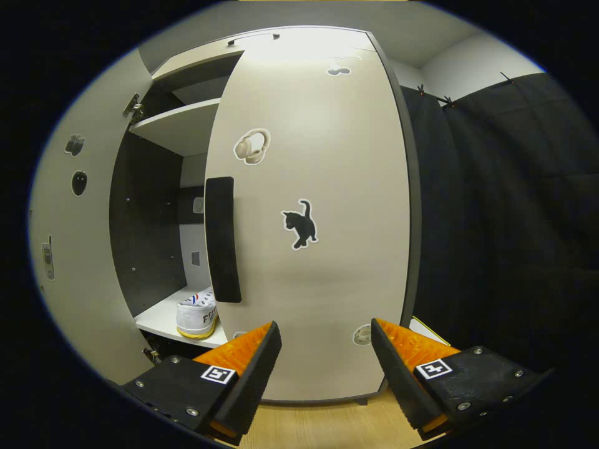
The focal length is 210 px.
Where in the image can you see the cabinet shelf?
[160,319]

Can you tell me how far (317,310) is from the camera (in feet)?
0.738

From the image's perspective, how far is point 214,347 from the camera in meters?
0.240

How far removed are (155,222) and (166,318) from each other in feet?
0.929

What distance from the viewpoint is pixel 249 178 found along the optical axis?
219 mm

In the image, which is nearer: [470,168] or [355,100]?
[355,100]

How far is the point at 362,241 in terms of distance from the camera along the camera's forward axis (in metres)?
0.223

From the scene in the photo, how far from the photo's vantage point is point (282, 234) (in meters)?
0.221

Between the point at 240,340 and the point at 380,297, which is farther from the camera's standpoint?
the point at 380,297

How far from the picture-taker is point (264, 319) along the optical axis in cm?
22.5

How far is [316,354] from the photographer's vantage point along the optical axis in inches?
8.98

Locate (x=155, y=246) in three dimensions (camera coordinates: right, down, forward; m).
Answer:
(-0.394, 0.061, 0.430)

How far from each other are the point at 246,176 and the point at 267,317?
19.7 centimetres

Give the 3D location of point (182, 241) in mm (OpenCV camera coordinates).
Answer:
(-388, 60, 571)

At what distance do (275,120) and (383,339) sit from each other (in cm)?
27.4

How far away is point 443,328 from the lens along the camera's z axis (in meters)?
0.720

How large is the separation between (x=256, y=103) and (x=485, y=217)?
101.0 centimetres
